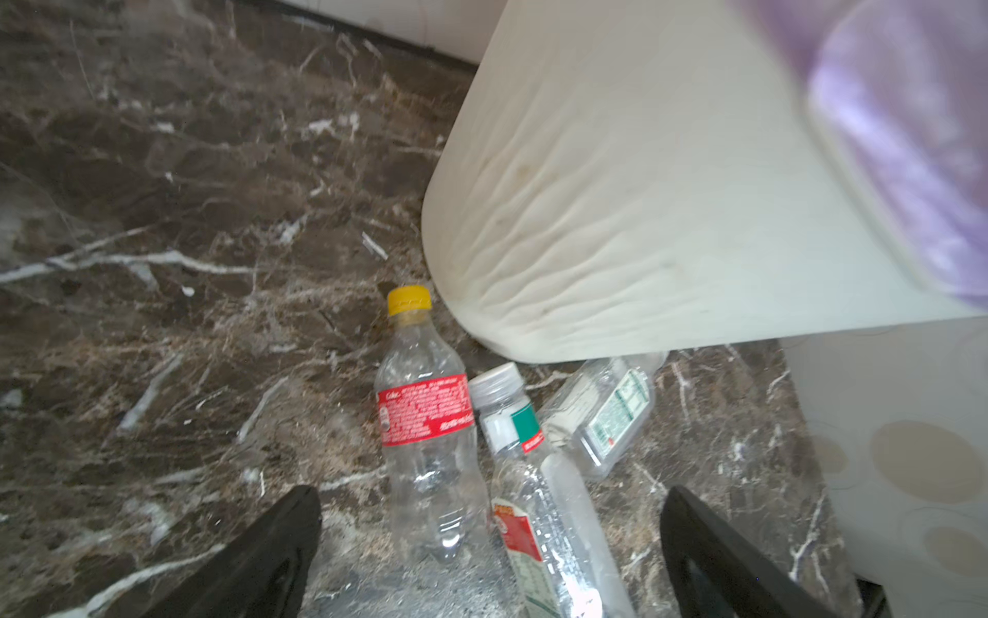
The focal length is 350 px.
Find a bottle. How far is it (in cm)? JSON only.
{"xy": [567, 576], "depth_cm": 22.4}
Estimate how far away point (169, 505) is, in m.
0.186
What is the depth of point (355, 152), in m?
0.287
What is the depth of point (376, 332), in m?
0.261
